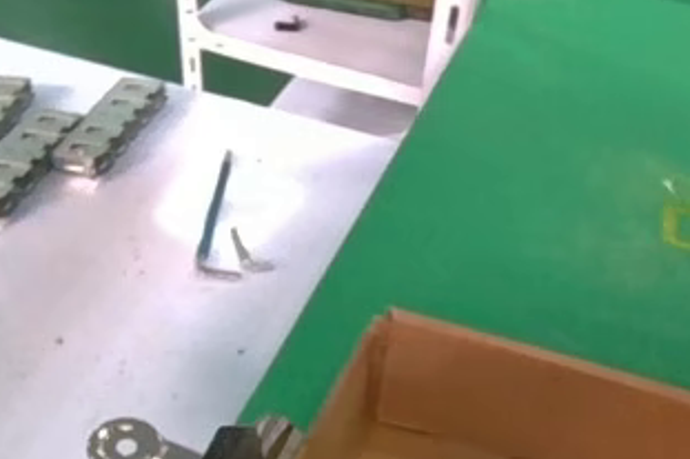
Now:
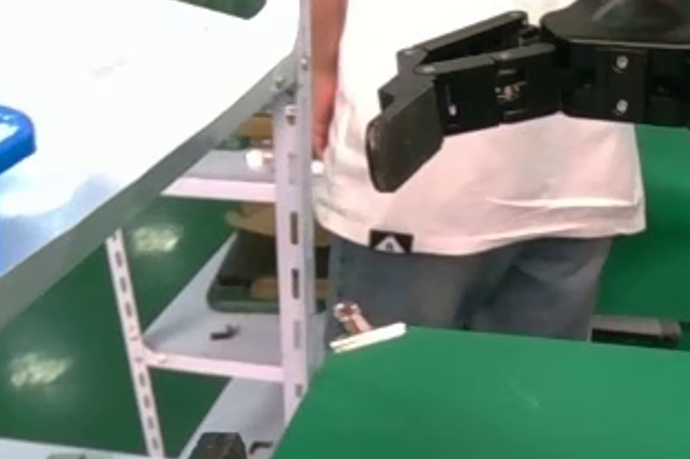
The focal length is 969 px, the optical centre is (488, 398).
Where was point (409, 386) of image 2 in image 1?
[598, 47]
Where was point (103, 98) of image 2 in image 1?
out of view
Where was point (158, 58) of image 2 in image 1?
out of view
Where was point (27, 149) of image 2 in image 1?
out of view
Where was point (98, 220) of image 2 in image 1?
out of view
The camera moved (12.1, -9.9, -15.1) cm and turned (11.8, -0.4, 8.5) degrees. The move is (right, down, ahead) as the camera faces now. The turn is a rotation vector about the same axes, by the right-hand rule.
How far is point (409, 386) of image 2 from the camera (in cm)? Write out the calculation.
Same point in image 1: (598, 47)
Lens distortion: small
Without the rotation = (598, 47) rotated by (-11.8, 0.4, -8.5) degrees = (563, 247)
Parallax in x = 563 - 409 = 154 px
Pixels from centre = 563 - 488 = 75 px
Depth = (focal length * move right - pixels from centre * move ahead) / parallax = (969 * 12.1 - 75 * (-15.1)) / 154 = (11724.9 - (-1132.5)) / 154 = 12857.4 / 154 = 83.5 cm
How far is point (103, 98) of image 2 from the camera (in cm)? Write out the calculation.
Same point in image 1: out of view, so can't triangulate
Depth ≈ 55.1 cm
